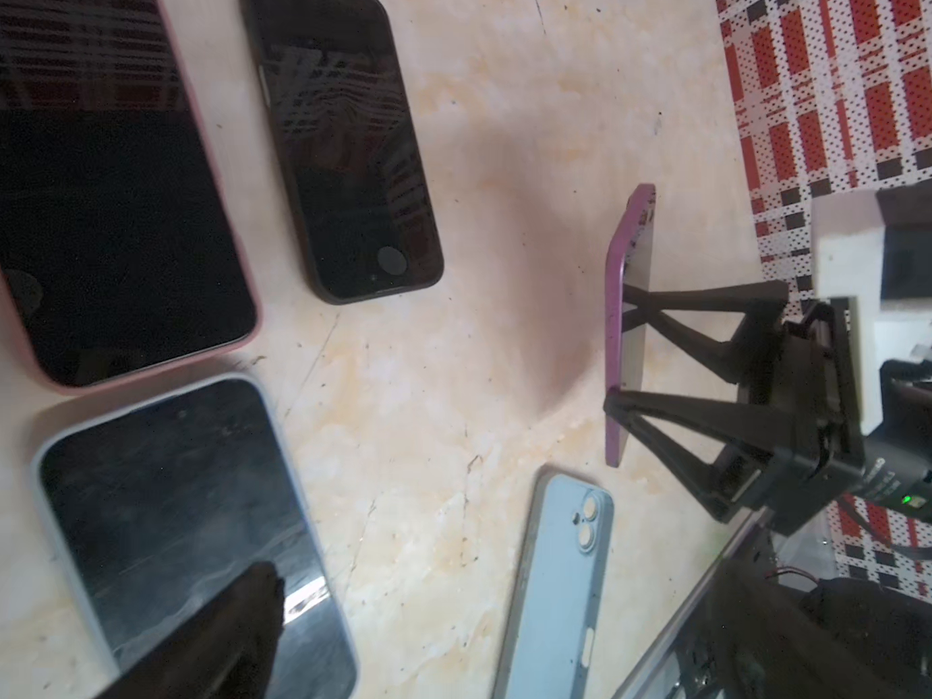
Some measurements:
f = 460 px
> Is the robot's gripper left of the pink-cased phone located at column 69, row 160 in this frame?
no
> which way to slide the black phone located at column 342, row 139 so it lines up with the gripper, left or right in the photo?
right
